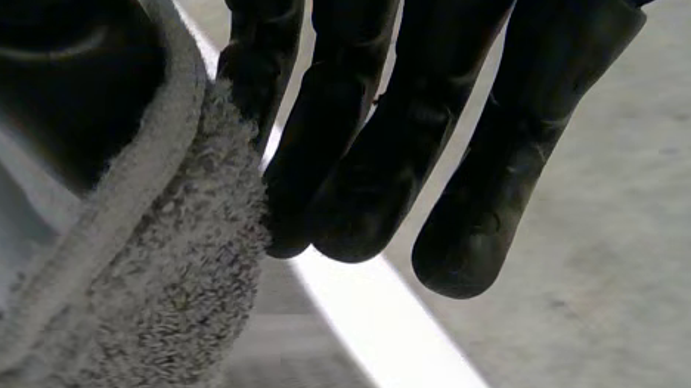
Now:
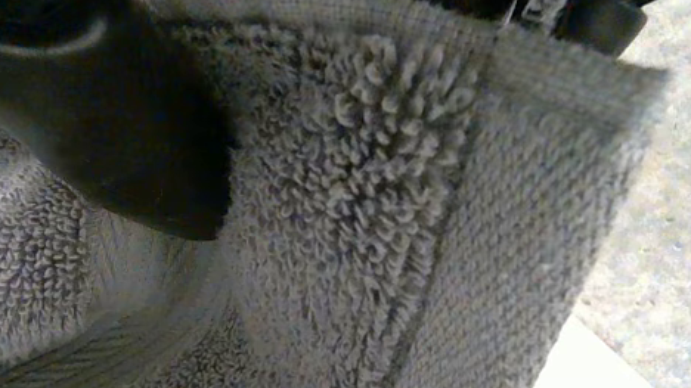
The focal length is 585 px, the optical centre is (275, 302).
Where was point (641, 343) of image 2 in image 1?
out of view
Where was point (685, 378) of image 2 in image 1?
out of view
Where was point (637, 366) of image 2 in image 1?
out of view
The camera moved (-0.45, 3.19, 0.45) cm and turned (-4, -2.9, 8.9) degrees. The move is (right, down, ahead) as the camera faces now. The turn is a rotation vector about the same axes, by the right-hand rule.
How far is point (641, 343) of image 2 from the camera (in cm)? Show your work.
In image 1: out of view, so can't triangulate
Depth ≈ 57.3 cm
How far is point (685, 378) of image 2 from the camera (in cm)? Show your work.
In image 1: out of view, so can't triangulate
Depth ≈ 56.3 cm
